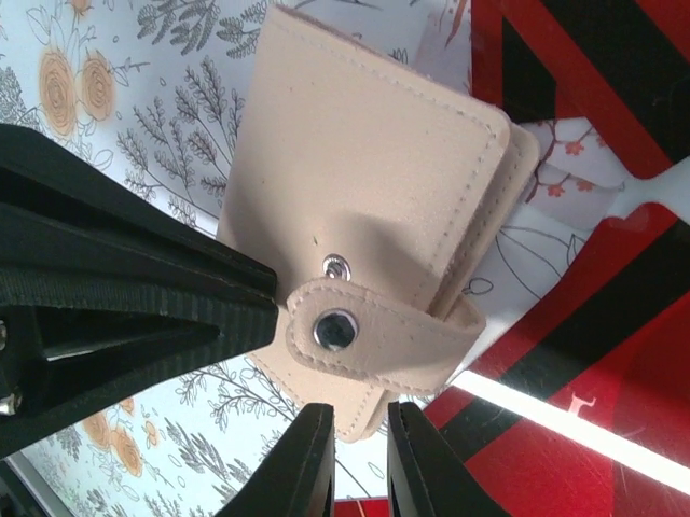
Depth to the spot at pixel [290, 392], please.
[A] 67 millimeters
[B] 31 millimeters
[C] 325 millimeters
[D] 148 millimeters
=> D
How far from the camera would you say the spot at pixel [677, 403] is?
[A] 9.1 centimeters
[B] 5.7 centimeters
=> A
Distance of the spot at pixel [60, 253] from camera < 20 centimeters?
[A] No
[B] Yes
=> B
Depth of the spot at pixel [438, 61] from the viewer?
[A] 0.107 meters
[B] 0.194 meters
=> A
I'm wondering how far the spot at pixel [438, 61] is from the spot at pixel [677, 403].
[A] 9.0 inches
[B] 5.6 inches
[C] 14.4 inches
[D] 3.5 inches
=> D
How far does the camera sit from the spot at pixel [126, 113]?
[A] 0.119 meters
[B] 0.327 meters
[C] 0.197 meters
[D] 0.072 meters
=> C
